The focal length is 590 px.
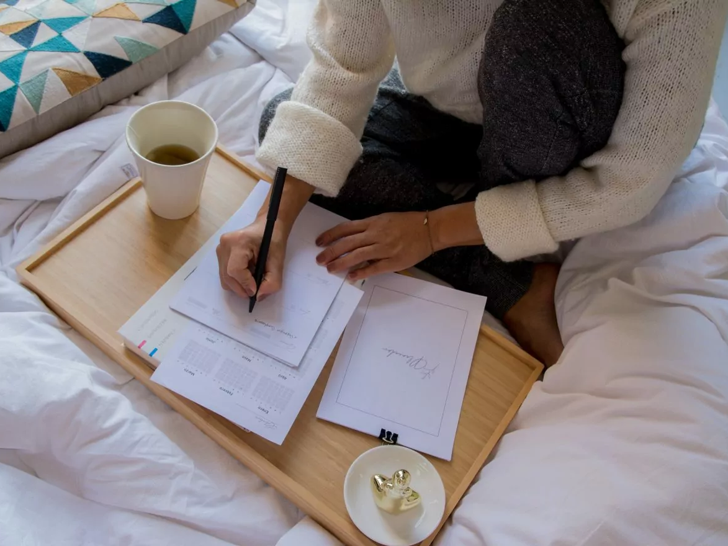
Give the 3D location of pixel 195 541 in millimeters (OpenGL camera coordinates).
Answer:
(-184, -294, -641)

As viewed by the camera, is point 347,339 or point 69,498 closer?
point 69,498

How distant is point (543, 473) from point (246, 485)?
34 cm

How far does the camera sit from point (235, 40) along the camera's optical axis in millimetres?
1104

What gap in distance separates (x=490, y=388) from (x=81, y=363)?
51cm

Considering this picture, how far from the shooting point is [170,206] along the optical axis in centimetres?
81

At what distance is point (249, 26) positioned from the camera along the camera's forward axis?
1095mm

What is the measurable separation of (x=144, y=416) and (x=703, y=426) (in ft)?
2.05

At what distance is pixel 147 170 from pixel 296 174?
0.61ft

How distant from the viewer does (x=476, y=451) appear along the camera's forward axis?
720 millimetres

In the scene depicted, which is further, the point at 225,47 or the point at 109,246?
the point at 225,47

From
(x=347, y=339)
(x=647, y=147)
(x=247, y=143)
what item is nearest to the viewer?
(x=647, y=147)

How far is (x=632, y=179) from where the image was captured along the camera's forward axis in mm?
664

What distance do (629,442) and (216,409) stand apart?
0.46 m

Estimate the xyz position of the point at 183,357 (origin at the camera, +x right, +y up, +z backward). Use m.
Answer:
(-0.21, -0.10, -0.70)

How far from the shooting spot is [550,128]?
68cm

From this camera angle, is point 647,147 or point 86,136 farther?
point 86,136

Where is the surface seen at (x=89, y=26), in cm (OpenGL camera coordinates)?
(-43, 38, -91)

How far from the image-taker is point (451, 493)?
687mm

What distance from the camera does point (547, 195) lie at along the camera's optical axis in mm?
720

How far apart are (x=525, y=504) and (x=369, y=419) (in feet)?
0.65

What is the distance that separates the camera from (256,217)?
797 mm

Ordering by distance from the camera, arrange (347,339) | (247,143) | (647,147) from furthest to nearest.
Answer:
1. (247,143)
2. (347,339)
3. (647,147)
